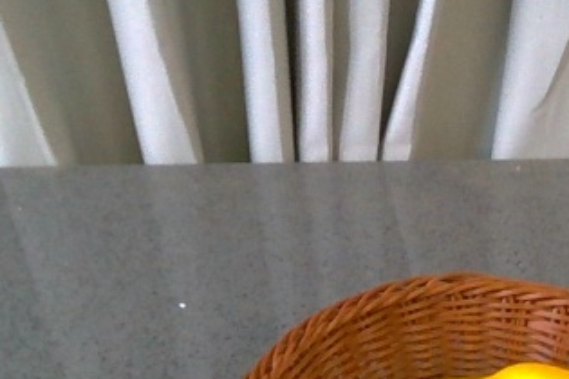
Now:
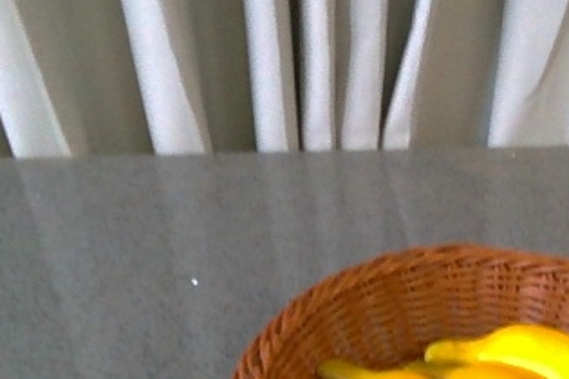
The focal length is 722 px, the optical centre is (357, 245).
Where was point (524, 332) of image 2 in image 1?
[534, 372]
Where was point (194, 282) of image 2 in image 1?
[181, 305]
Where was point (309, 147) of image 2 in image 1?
[306, 158]
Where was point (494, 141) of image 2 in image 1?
[498, 153]
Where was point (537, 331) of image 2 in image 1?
[548, 370]
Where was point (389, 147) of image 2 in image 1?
[389, 159]
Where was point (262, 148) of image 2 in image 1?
[256, 159]
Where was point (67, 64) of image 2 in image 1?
[52, 69]
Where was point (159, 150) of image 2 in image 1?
[149, 160]
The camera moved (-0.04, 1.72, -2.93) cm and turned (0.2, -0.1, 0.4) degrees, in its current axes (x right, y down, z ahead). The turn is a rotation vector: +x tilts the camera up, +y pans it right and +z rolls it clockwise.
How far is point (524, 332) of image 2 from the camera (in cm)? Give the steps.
In image 1: (534, 372)
Lens distortion: small
Corrected for the turn = (534, 372) rotated by (-0.2, 0.1, -0.4) degrees = (536, 373)
Parallax in y = 373 - 332 = 41 px
Pixels from centre = 373 - 245 = 128 px
Depth = (focal length * move down - pixels from centre * move ahead) / parallax = (722 * 1.72 - 128 * (-2.93)) / 41 = (1241.84 - (-375.04)) / 41 = 1616.88 / 41 = 39.4 cm
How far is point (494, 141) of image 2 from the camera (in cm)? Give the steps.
In image 1: (498, 153)
Lens distortion: small
Corrected for the turn = (498, 153) rotated by (-0.2, 0.1, -0.4) degrees = (499, 155)
Parallax in y = 155 - 141 = 14 px
Pixels from centre = 155 - 245 = -90 px
Depth = (focal length * move down - pixels from centre * move ahead) / parallax = (722 * 1.72 - (-90) * (-2.93)) / 14 = (1241.84 - 263.7) / 14 = 978.14 / 14 = 69.9 cm
